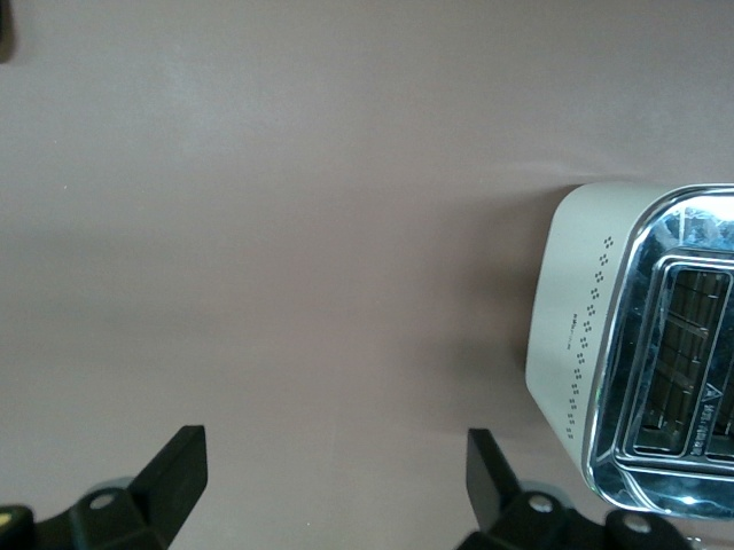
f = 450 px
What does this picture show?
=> A white toaster with a shiny metal top sits at the right on a plain greyish surface, with two black gripper fingers reaching in from the bottom edge.
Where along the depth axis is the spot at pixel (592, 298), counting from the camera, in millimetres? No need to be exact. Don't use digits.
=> three hundred thirty-nine millimetres
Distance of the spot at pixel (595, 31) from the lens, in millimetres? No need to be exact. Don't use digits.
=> four hundred twenty-four millimetres
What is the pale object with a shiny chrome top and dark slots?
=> A toaster
